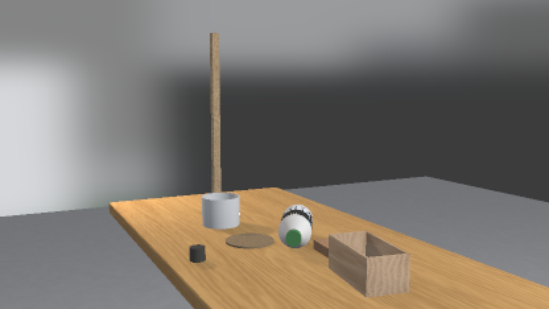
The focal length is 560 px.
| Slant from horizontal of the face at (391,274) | 90° |
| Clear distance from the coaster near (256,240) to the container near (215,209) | 6.5 centimetres |
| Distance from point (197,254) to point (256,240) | 16.3 centimetres |
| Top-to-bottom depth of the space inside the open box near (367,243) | 5.6 centimetres |
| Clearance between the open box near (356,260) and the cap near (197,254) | 22.3 centimetres |
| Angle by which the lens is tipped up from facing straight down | 83° |
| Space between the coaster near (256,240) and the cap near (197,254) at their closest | 8.7 centimetres |
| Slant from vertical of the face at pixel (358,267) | 0° |
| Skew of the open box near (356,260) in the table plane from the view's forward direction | 18° |
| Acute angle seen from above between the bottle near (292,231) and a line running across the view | 85° |
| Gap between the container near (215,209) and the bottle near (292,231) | 11.6 centimetres |
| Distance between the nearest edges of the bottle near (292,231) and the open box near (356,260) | 8.1 centimetres |
